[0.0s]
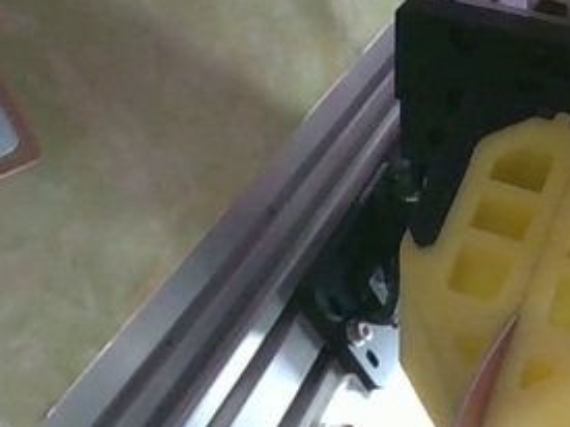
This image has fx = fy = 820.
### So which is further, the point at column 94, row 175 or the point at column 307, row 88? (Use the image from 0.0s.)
the point at column 307, row 88

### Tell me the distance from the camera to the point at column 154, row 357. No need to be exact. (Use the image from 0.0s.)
13 inches

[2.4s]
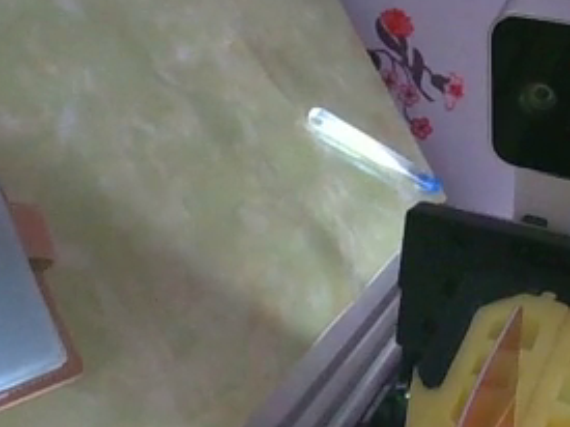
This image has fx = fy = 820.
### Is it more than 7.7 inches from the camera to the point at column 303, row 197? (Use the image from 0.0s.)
yes

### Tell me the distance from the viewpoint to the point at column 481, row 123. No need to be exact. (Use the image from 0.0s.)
6 inches

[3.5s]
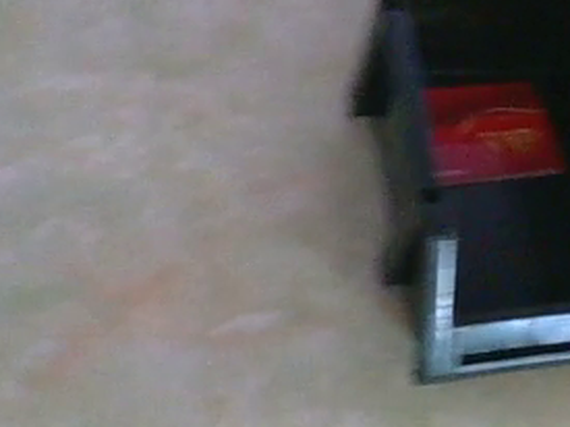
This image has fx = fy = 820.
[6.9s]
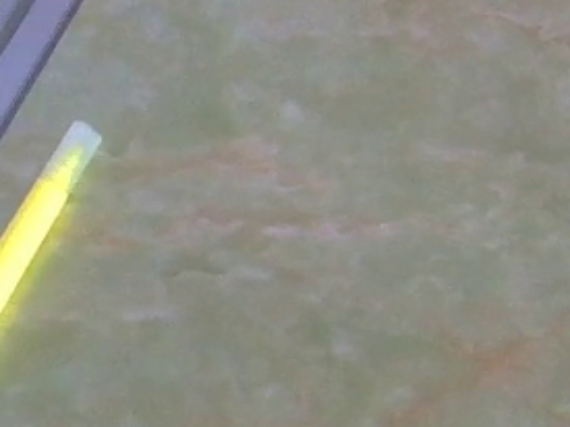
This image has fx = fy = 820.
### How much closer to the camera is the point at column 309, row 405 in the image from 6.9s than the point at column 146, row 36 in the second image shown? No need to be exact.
5 inches

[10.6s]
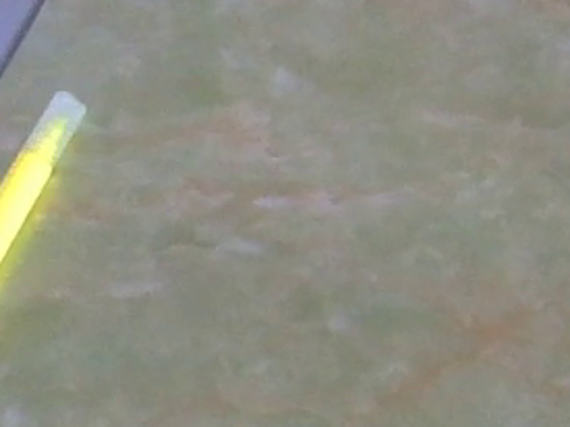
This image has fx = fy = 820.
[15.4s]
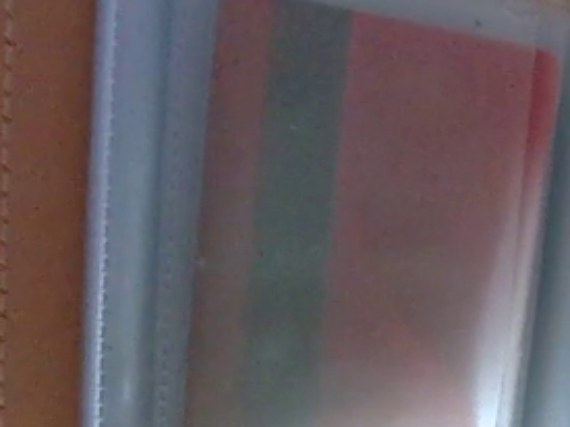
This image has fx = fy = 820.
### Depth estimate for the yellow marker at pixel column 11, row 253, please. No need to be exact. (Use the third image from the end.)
15 inches

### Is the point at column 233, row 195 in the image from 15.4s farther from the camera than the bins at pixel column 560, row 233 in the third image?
no

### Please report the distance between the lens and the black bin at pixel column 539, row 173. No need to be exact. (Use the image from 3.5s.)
15 inches

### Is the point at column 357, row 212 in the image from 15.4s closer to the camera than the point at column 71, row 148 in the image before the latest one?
yes

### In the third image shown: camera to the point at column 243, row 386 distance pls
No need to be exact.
13 inches

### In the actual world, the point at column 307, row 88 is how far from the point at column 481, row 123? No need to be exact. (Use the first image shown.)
11 inches

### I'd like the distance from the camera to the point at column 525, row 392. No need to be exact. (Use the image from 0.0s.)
5 inches

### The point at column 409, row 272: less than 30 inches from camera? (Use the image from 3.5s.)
yes

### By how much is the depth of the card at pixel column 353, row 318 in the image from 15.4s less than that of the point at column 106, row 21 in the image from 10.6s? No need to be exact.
13 inches

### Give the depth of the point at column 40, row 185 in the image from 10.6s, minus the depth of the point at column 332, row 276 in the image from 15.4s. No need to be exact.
11 inches

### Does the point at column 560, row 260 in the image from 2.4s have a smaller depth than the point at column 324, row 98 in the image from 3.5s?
yes

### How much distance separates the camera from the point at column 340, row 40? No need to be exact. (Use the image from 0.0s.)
19 inches

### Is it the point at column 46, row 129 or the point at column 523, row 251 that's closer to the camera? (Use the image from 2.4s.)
the point at column 523, row 251

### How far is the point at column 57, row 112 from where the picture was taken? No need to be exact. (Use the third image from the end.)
17 inches

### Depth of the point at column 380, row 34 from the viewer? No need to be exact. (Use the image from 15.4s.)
4 inches

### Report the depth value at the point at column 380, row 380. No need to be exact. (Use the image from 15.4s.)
5 inches

